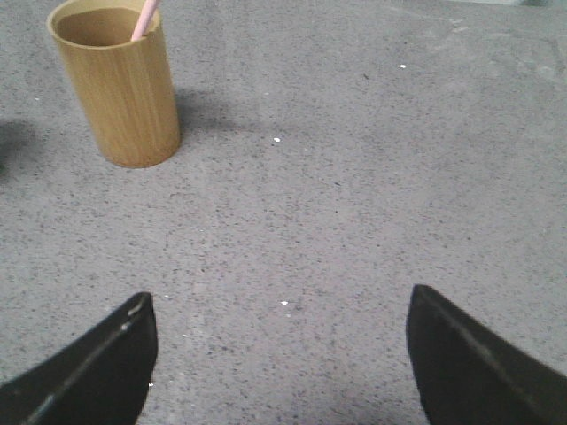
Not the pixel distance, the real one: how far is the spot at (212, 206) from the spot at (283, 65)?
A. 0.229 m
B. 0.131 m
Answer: A.
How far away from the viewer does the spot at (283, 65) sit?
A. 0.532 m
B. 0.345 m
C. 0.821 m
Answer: A.
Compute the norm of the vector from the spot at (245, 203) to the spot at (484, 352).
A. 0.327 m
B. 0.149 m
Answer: A.
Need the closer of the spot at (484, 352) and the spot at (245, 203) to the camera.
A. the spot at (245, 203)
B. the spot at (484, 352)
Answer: B.
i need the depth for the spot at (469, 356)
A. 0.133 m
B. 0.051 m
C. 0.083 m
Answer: C.
